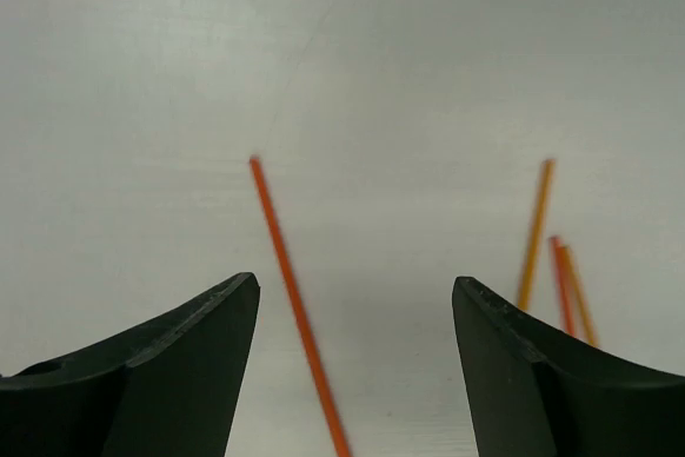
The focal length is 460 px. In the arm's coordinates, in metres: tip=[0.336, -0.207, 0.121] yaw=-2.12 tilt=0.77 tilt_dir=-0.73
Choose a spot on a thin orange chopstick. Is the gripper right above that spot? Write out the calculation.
Thin orange chopstick: pixel (301, 319)
Spot straight below the gripper: (331, 242)
Error right in the picture: about -0.016 m
Error up in the picture: about -0.043 m
Picture right, in the arm's axes = (cos(yaw), sin(yaw)) = (cos(-2.12), sin(-2.12)) = (-0.522, -0.853)
Picture up, in the arm's axes = (-sin(yaw), cos(yaw)) = (0.853, -0.522)
Move = error right * picture right + error up * picture up = -0.016 * (-0.522, -0.853) + (-0.043) * (0.853, -0.522) = (-0.028, 0.036) m
Target = tip + move = (0.336, -0.207) + (-0.028, 0.036) = (0.308, -0.171) m
Distance to move = sqrt((-0.028)^2 + 0.036^2) = 0.046 m
Lined up (within 0.02 m)? 0.046 >= 0.02, so no
